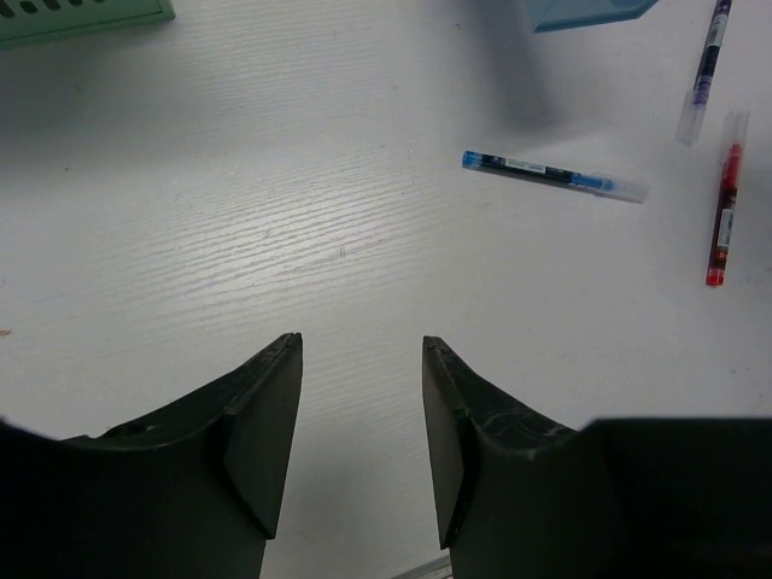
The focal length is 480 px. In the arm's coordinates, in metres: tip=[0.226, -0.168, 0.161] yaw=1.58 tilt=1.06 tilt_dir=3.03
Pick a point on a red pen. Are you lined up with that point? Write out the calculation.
Red pen: at (736, 127)
Going straight down, the gripper lands at: (319, 359)
Gap right in the picture ~ 0.323 m
Gap up in the picture ~ 0.184 m
Picture right, in the arm's axes = (cos(yaw), sin(yaw)) = (cos(1.58), sin(1.58)) = (-0.009, 1.000)
Picture up, in the arm's axes = (-sin(yaw), cos(yaw)) = (-1.000, -0.009)
Move = gap right * picture right + gap up * picture up = 0.323 * (-0.009, 1.000) + 0.184 * (-1.000, -0.009) = (-0.187, 0.321) m
Goal = tip + move = (0.226, -0.168) + (-0.187, 0.321) = (0.039, 0.153) m
Length of the move = sqrt((-0.187)**2 + 0.321**2) = 0.371 m
Lined up (within 0.02 m)? 0.371 >= 0.02, so no
